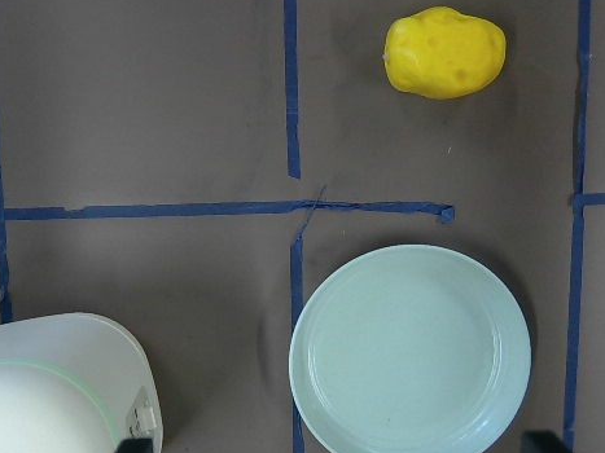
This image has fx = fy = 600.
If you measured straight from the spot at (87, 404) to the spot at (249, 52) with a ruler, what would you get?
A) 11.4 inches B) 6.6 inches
A
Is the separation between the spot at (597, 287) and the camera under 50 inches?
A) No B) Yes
B
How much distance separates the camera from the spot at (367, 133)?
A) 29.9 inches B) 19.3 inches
B
